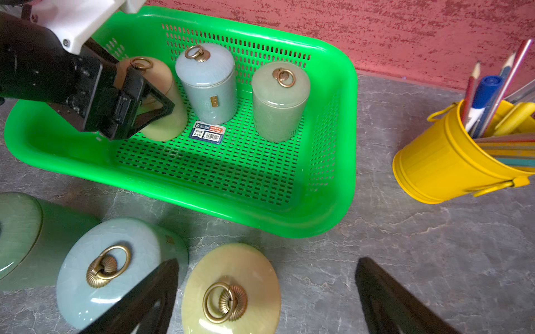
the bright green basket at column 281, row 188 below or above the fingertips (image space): Above.
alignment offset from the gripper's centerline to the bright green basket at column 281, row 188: Right 0.9 in, down 2.7 in.
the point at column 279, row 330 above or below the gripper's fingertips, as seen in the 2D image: Below.
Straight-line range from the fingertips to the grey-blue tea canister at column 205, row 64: 9.6 in.
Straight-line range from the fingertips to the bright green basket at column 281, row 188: 7.4 in.
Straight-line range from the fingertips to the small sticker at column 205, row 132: 10.2 in.
